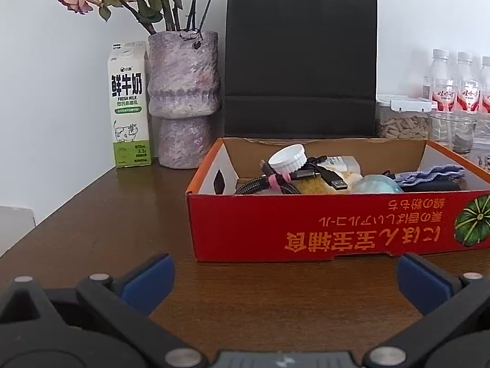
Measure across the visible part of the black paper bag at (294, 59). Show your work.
Real size ~ 24.9 cm
Edge pixels: (224, 59), (376, 60)
Size in pixels = sqrt((376 - 224)**2 + (60 - 59)**2) = 152 px
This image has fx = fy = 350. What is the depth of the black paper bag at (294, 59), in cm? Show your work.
Distance from the camera = focal length * real size / size in pixels = 350 * 24.9 / 152 = 57.3 cm
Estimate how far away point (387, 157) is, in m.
0.525
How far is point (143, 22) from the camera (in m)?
0.505
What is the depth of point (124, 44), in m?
0.572
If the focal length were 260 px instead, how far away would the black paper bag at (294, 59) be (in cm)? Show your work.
Distance from the camera = focal length * real size / size in pixels = 260 * 24.9 / 152 = 42.6 cm
